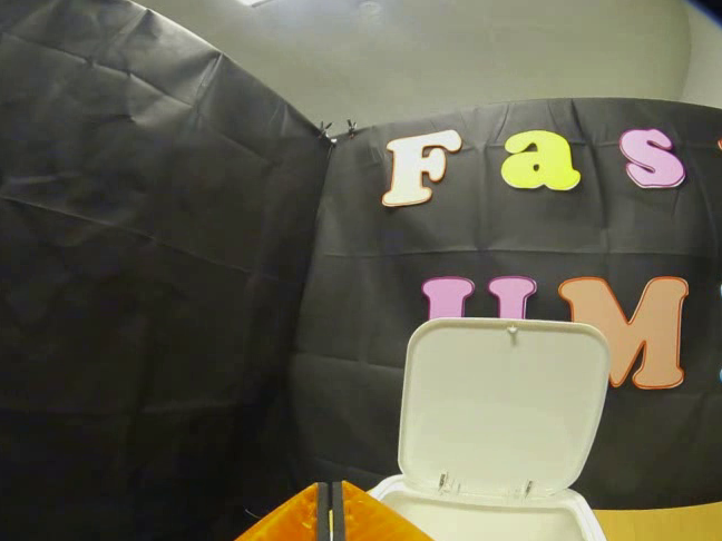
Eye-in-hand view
What's the range from the camera to point 165,346? Roughly is fine. Spell it out.
=> sixty-three centimetres
what's the real distance point 150,233 to point 279,409
Roughly is fine. Spell it out.
=> seventy-five centimetres
Determine whether point 628,304 is located at a distance greater than 30 centimetres from the camera. True or false?
=> true
Give me the direct distance from point 194,491 to point 628,304. Roughly is fine. Spell it out.
=> one hundred twenty centimetres
Range to point 150,233? Roughly is fine. Spell it out.
=> sixty centimetres
Point 86,137 — depth? Roughly is fine. Spell it out.
=> forty-four centimetres
